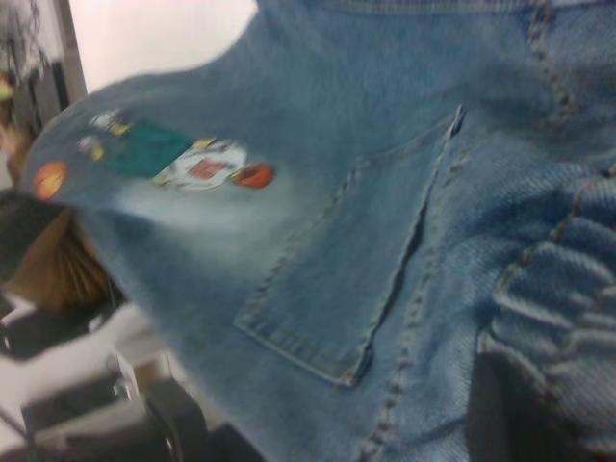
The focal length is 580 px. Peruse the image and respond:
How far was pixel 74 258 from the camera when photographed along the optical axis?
2180 mm

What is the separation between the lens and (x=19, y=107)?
2.120 metres

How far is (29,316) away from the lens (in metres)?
2.361

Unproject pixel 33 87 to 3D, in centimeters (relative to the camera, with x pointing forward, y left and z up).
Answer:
(182.4, 83.2, 46.1)

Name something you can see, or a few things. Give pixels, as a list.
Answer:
- gathered waistband [558,319]

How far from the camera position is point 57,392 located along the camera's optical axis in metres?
3.379

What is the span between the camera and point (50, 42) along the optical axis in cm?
153.1

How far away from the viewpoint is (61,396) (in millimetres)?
3387

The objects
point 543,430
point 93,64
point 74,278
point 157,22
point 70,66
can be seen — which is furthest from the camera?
point 74,278

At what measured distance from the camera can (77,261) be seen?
219.8 cm

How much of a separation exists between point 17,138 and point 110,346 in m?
1.707

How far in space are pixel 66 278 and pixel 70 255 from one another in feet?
0.440

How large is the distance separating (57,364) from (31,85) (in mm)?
1999

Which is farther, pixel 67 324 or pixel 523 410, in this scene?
pixel 67 324

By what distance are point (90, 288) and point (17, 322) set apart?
31.8cm

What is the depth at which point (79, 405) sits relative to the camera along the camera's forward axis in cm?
342.4

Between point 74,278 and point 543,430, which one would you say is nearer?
point 543,430

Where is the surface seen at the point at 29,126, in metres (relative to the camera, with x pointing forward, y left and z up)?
(2.025, 0.937, 0.376)
